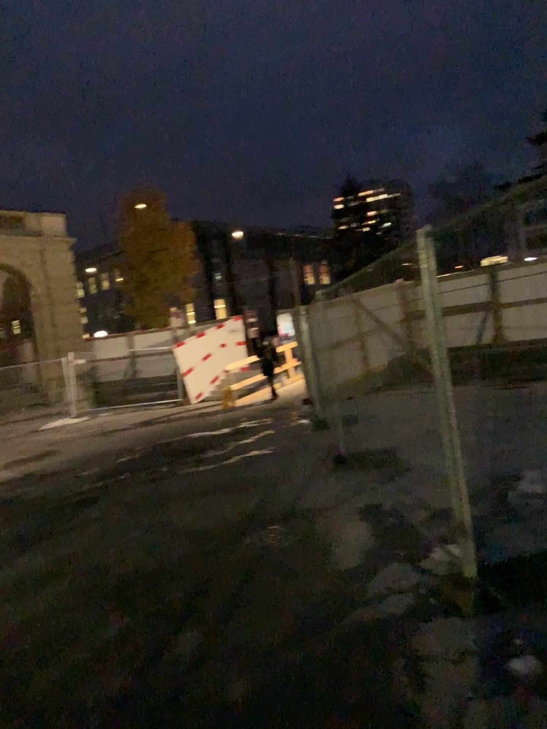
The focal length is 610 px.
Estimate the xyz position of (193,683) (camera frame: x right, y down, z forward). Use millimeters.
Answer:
(-362, 1508, 2793)

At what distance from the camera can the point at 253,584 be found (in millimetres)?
3871

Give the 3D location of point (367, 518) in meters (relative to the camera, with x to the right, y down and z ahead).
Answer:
(0.74, 1.26, 4.73)

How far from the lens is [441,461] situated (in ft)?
11.4

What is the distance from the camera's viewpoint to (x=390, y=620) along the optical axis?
3113 mm

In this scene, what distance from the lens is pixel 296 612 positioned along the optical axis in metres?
3.38

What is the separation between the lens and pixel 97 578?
4.33 metres

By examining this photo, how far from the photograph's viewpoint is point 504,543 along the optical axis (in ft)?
9.20

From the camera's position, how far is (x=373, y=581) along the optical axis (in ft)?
11.8

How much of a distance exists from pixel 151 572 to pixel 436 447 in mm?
2184

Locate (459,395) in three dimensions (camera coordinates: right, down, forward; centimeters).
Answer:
(96, 20, 312)

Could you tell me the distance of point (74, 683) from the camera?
9.69ft

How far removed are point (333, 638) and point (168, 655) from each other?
0.85m

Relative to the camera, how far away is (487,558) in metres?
3.10
